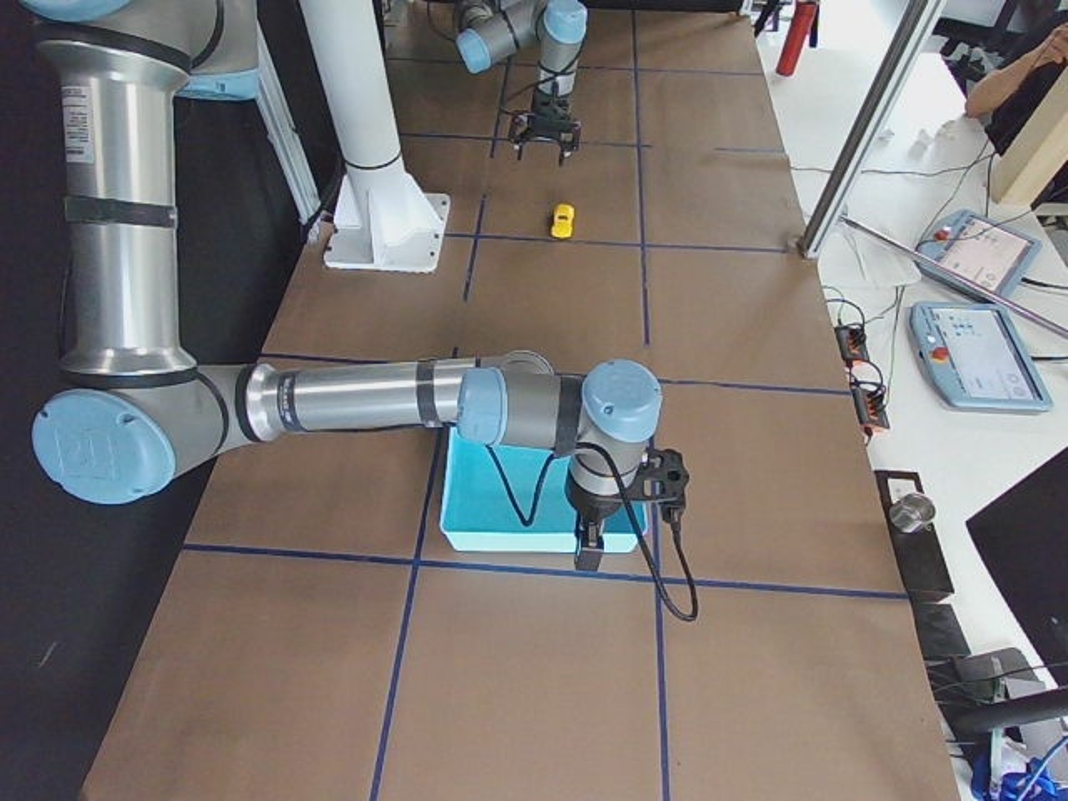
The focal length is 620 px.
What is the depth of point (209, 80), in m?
0.644
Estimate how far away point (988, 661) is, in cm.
102.2
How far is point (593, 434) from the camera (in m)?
0.584
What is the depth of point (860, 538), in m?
1.050
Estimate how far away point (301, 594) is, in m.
0.994
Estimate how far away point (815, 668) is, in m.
0.931
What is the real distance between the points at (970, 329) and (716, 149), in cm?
77.4
